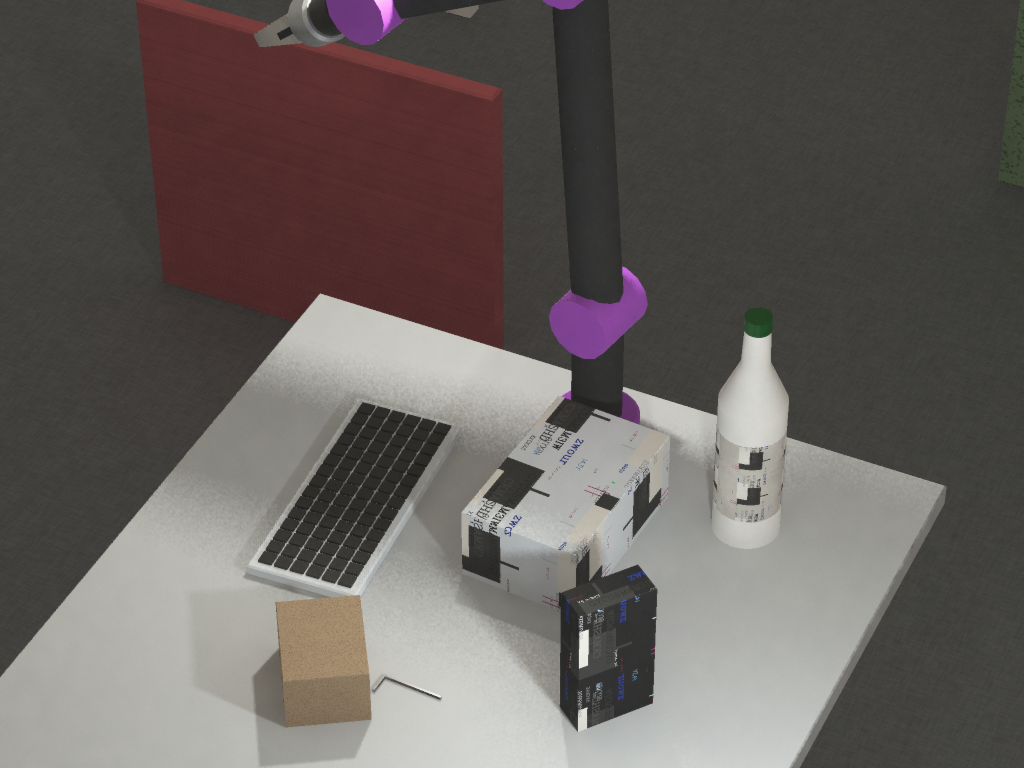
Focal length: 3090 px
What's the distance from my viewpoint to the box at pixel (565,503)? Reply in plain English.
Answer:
I'd say 3.33 m.
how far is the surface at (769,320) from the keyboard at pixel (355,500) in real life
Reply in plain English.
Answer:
They're about 0.53 m apart.
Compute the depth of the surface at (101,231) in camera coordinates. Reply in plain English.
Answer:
It's about 5.29 m away.
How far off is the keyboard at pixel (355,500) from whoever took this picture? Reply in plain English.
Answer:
Roughly 3.44 m.
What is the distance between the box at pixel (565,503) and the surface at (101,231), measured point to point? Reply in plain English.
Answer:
It's about 2.14 m.
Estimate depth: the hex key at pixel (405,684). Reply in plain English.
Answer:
The hex key at pixel (405,684) sits about 3.25 m away.
